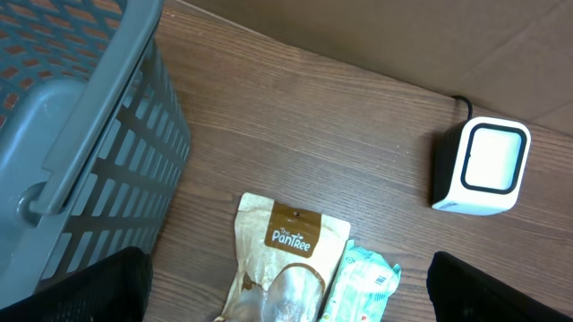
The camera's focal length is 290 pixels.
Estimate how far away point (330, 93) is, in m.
0.450
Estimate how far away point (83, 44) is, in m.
0.324
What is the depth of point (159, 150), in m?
0.284
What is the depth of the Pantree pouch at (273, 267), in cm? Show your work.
Physical span ~ 12.3 cm
Edge pixels: (237, 258), (330, 281)
Span in the image = sqrt((330 - 237)**2 + (281 - 258)**2) = 96 px
Depth = focal length * physical span / span in the image = 290 * 12.3 / 96 = 37.2 cm
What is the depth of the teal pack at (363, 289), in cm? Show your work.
Physical span ~ 7.3 cm
Edge pixels: (335, 280), (387, 298)
Span in the image = sqrt((387 - 335)**2 + (298 - 280)**2) = 55 px
Depth = focal length * physical span / span in the image = 290 * 7.3 / 55 = 38.5 cm
